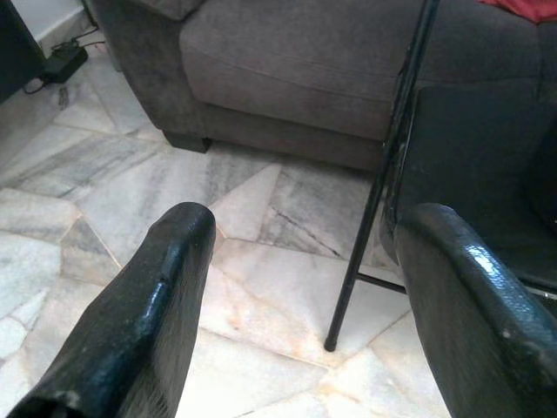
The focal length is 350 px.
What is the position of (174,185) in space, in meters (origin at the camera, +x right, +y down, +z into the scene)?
(-0.284, -0.069, 0.975)

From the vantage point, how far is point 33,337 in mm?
739

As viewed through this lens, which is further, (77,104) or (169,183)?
(77,104)

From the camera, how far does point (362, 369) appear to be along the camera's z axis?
0.685 metres

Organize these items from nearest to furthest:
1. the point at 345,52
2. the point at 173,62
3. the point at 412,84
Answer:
the point at 412,84
the point at 345,52
the point at 173,62

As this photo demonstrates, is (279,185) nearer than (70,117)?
Yes

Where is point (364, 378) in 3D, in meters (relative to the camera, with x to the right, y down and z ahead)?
(0.168, 0.324, 0.675)

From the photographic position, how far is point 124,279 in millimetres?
66

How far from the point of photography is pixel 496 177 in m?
0.458

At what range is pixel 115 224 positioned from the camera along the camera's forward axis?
2.965 ft

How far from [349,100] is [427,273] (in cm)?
66.5

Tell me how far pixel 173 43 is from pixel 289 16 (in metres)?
0.253

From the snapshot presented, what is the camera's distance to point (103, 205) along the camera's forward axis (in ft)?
3.086

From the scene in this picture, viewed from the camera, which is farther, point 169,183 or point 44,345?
point 169,183

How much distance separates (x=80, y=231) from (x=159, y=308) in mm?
964

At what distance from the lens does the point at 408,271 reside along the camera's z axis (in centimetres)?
9.6

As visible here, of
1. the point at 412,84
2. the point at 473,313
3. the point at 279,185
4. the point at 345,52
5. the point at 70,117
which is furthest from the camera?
the point at 70,117

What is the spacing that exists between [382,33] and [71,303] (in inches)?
33.46

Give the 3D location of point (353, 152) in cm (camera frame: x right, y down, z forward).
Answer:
(18.2, -13.6, 83.8)

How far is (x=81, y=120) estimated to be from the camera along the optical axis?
115.6cm

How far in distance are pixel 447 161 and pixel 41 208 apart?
0.985m

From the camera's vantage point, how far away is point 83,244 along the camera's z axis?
2.859 feet

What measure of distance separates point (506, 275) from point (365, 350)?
2.315 ft
